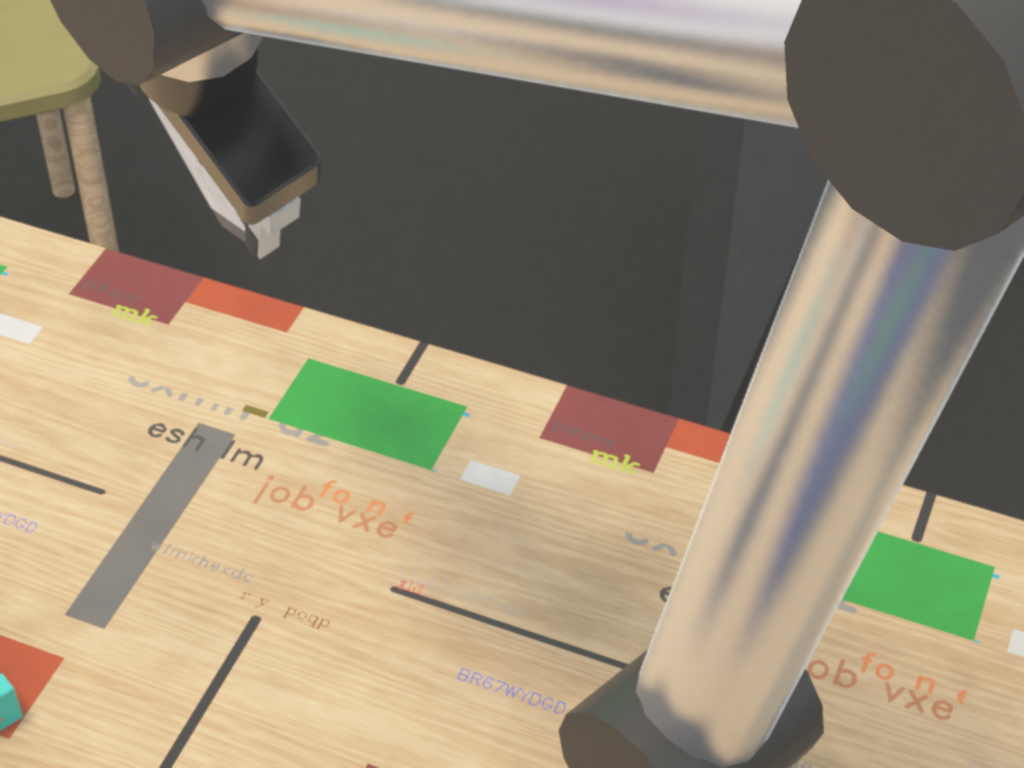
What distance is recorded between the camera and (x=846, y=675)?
3.563 feet

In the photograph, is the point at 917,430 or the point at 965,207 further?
the point at 917,430

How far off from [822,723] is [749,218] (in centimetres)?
108.7

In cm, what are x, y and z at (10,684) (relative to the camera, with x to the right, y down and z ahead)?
(-27.2, 16.3, 104.2)

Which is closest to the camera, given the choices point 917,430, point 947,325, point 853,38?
point 853,38

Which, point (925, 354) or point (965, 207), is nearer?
point (965, 207)

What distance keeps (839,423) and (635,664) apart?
0.289 meters

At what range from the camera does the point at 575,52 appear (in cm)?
62.2

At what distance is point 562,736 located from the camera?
0.924m

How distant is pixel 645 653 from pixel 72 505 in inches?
16.18

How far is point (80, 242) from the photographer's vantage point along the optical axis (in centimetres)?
132.7

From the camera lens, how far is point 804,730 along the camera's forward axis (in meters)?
0.911

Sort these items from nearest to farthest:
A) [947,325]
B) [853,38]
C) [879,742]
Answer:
[853,38], [947,325], [879,742]

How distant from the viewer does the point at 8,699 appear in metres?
1.042

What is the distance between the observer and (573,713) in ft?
2.956

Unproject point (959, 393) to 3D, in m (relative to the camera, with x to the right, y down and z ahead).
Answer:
(0.520, 0.011, 2.231)

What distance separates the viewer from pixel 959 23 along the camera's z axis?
50.6 cm

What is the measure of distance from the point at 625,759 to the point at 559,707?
0.187 meters

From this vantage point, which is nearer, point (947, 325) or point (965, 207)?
point (965, 207)

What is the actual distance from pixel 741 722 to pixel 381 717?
282 millimetres

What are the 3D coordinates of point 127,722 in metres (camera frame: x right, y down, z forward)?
(-0.212, 0.187, 1.059)

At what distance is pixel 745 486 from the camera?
0.722m

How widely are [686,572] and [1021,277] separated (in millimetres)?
1676
